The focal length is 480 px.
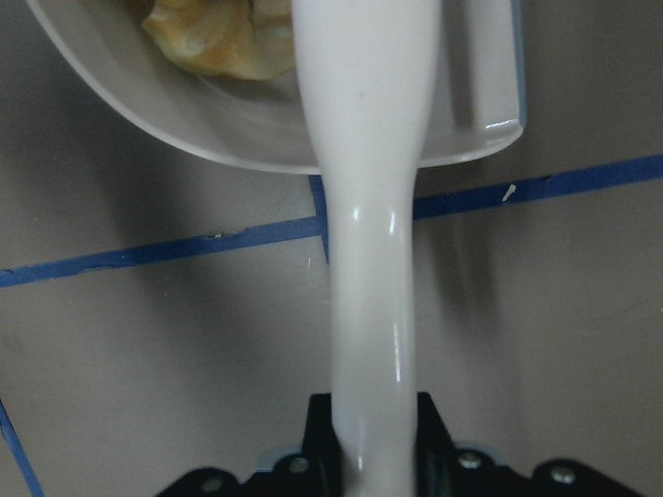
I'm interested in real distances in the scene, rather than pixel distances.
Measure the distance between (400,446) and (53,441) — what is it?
275 mm

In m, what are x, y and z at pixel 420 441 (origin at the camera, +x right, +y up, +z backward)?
(0.024, -0.053, -0.133)

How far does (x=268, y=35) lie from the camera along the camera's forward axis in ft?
0.659

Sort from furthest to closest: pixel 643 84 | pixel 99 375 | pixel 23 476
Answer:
1. pixel 23 476
2. pixel 99 375
3. pixel 643 84

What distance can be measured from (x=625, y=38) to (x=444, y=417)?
19.0cm

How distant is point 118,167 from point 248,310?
97 mm

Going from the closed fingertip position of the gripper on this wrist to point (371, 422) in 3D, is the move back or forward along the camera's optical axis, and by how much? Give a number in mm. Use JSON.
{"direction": "back", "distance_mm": 33}

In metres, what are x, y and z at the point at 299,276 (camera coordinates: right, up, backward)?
(-0.016, -0.013, -0.241)

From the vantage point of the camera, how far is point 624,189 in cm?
20.2

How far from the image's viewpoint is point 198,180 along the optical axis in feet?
0.771

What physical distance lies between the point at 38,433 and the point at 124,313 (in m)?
0.118

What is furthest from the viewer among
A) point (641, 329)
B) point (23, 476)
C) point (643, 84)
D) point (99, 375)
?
point (23, 476)

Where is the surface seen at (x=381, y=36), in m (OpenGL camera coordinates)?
(0.013, 0.056, -0.125)

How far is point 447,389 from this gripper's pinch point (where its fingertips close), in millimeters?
98

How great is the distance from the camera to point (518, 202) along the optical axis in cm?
21.1

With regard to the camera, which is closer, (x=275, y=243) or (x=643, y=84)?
(x=643, y=84)

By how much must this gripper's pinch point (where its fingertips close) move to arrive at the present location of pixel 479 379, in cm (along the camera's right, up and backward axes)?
(6.1, -0.7, -8.0)

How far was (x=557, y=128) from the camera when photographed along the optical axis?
0.199 metres

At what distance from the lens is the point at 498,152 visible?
207mm

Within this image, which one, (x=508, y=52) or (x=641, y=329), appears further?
(x=641, y=329)

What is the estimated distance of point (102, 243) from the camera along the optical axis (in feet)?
0.839

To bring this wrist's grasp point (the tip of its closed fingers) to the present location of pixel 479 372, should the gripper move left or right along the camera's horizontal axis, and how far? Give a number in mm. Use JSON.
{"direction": "right", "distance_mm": 61}

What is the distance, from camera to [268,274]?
9.59 inches

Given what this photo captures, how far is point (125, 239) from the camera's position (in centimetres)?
25.2

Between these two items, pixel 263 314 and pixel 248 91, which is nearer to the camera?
pixel 248 91

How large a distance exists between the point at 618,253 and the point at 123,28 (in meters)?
0.230

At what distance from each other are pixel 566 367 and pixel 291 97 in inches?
7.08
